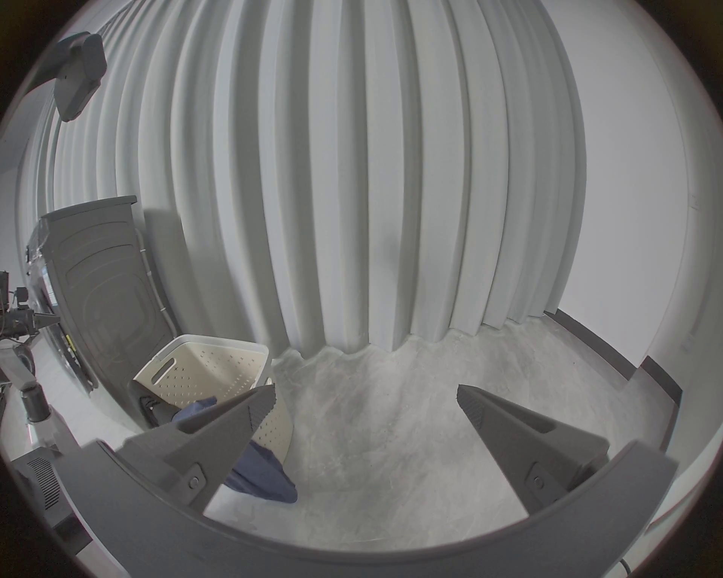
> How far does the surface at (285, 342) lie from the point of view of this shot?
Estimated at 90.7 cm.
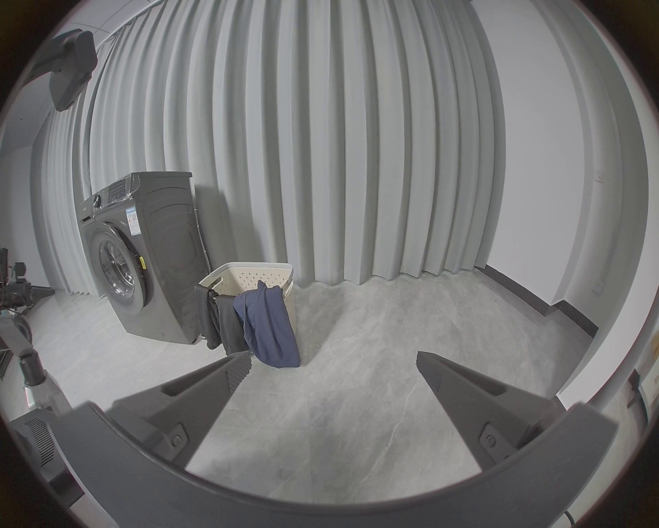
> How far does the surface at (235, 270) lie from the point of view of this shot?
Estimated at 83.4 cm.
